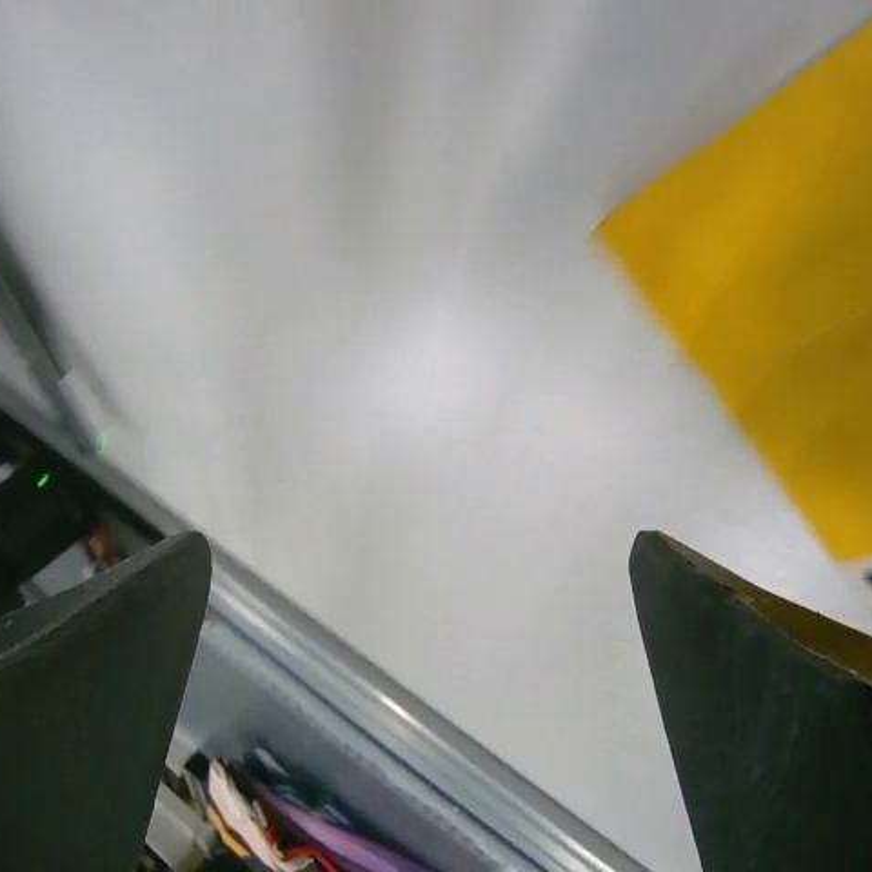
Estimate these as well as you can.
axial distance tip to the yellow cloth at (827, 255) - 0.026 meters
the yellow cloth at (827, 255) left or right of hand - Right
